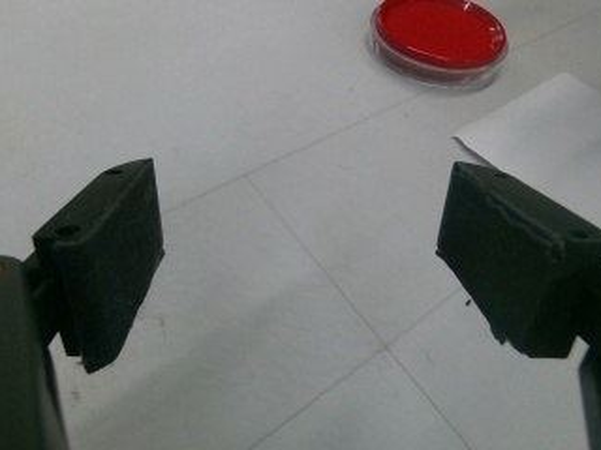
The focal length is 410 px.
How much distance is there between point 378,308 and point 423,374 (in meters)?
0.027

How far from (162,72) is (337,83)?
95 mm

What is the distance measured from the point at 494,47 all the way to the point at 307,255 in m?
0.173

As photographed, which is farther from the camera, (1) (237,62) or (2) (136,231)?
(1) (237,62)

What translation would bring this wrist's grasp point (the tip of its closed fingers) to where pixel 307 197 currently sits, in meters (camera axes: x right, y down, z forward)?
(0.005, -0.007, 0.071)

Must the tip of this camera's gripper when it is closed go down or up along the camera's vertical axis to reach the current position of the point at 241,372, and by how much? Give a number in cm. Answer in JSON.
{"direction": "down", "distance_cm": 5.3}

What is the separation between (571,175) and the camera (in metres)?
0.203

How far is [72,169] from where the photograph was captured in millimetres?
171

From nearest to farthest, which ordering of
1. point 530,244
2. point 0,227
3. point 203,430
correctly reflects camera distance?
1. point 530,244
2. point 203,430
3. point 0,227

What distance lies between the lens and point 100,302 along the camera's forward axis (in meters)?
0.070

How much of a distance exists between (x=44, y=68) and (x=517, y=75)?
26.7 centimetres

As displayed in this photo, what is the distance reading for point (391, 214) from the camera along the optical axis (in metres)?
0.178

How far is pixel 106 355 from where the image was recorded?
7.2cm

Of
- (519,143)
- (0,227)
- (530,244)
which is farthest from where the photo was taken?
(519,143)

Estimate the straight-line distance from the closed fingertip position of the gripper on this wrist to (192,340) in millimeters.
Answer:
64

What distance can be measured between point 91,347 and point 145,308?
74 millimetres

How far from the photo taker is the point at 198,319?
0.464 feet

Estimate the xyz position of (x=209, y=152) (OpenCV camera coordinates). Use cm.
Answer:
(-4.2, -3.3, 18.6)

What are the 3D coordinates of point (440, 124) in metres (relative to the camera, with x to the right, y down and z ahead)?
(0.072, -0.052, 0.215)

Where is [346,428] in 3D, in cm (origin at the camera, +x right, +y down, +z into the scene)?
(1.4, 6.4, 12.8)

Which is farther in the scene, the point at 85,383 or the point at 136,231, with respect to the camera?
the point at 85,383

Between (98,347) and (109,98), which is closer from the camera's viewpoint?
(98,347)

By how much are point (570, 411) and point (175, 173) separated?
0.172 metres

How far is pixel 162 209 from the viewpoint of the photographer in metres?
0.166

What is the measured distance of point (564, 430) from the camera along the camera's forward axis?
13.7cm

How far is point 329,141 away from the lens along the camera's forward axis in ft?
0.653

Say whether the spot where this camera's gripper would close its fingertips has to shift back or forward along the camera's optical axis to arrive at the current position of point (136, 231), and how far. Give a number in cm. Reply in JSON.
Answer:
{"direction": "back", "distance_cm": 2.2}
